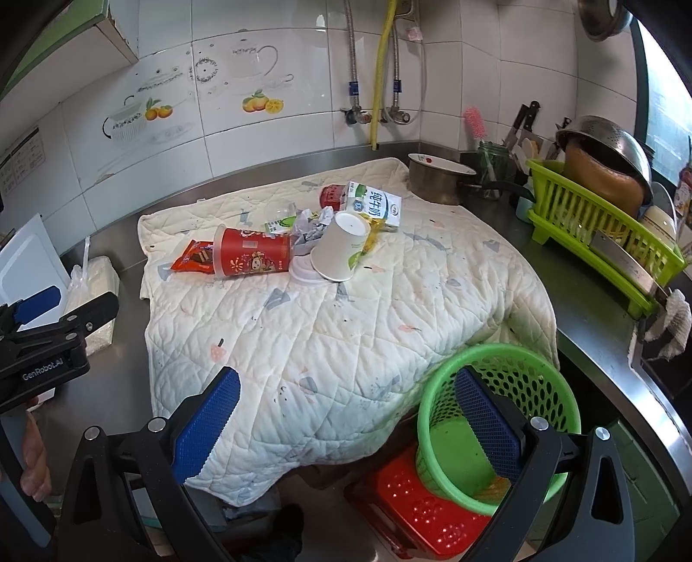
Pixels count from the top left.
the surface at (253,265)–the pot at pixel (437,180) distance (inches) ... 18.4
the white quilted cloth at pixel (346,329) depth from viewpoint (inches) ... 12.9
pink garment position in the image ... not in this picture
